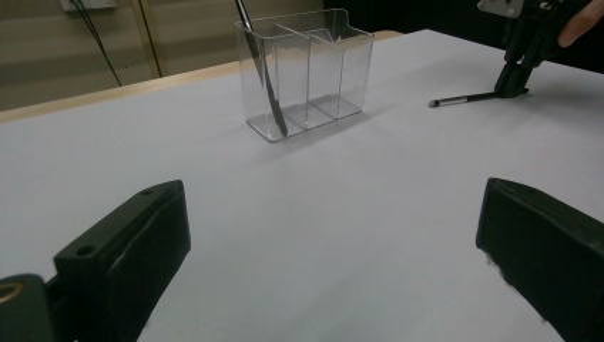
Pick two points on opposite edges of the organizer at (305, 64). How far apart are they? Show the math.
True size ≈ 13.3 cm
Opposite edges: (241, 83), (368, 67)
Size in the image = √((368 − 241)² + (83 − 67)²) = 128 px
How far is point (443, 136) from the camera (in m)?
0.324
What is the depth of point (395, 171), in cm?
27.5
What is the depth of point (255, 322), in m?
0.169
